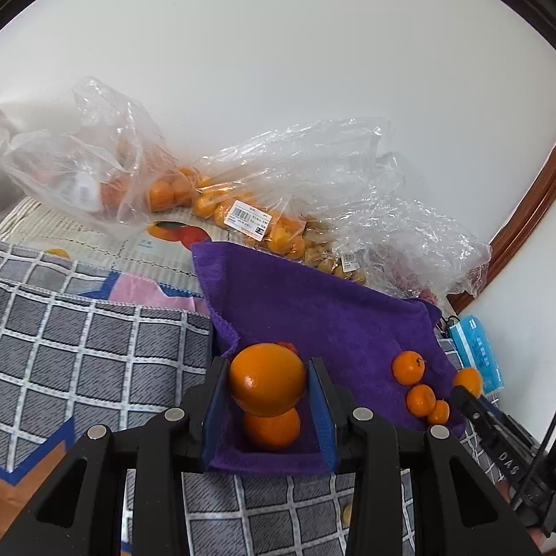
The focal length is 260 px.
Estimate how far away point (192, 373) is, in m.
0.201
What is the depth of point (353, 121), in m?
0.257
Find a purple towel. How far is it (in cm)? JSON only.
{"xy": [261, 296], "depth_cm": 27.6}
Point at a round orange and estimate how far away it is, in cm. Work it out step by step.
Location: (266, 374)
Endpoints: (267, 343), (267, 417)
Apparent span = 417 - 343 = 74 px
Actual span: about 3.2 cm
Distance = focal length * actual span / apparent span = 260 * 3.2 / 74 = 11.2 cm
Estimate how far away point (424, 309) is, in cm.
36.8
